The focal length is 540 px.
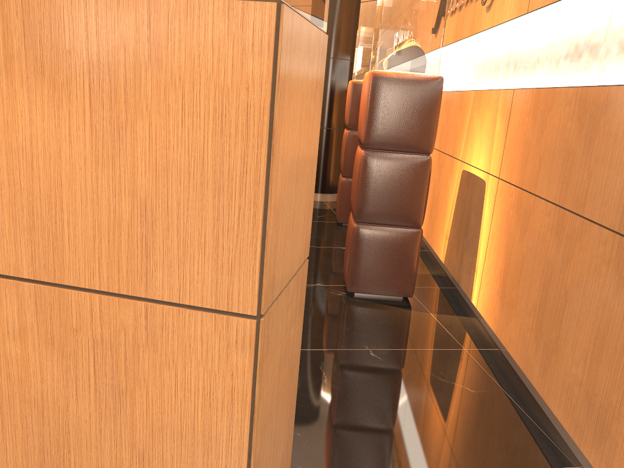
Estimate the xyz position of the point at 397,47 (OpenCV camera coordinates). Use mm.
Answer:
(527, -1145, 3324)

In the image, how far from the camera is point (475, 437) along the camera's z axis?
2.25 meters

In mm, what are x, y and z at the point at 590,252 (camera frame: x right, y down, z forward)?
(1081, 72, 2100)

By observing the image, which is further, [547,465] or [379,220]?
[379,220]

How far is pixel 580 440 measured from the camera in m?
2.05

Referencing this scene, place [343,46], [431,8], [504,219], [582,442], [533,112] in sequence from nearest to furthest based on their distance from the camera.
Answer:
[582,442] → [533,112] → [504,219] → [431,8] → [343,46]

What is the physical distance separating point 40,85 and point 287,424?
3.02 ft

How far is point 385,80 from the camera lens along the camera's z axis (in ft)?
10.9

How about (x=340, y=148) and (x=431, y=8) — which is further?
(x=340, y=148)

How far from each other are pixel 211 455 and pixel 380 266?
106 inches

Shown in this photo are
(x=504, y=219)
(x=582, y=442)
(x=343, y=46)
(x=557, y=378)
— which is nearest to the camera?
(x=582, y=442)

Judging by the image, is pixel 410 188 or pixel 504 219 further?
pixel 410 188

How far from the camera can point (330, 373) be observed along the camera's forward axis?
8.72ft

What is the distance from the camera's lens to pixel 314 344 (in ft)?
9.70

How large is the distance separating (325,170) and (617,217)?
5096mm

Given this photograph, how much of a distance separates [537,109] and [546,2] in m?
0.54

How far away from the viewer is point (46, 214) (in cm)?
97

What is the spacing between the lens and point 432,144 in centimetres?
344

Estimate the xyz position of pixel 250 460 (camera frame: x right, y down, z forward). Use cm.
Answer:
(-12, 42, 101)

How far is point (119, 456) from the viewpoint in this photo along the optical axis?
1.07 meters

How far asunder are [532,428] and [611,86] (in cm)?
145

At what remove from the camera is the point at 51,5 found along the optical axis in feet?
2.90

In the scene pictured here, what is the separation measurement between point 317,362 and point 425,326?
0.88 meters
